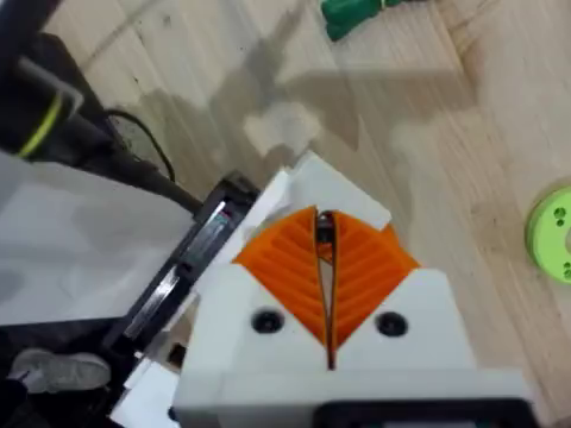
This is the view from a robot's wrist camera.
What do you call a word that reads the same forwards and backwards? It is called a palindrome.
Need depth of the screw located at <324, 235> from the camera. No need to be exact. 163 mm
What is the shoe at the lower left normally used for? It is worn on the foot to protect it while walking.
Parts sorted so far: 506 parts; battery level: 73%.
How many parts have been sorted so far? So far, 506 parts have been sorted.
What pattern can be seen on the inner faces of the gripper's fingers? Slanted parallel ridges.
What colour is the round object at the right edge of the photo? It is bright lime green.
